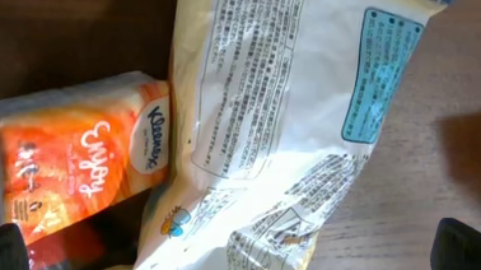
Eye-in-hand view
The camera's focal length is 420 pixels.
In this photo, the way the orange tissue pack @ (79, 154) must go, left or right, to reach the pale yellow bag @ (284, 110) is right.
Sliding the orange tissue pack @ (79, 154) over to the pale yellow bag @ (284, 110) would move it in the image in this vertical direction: up.
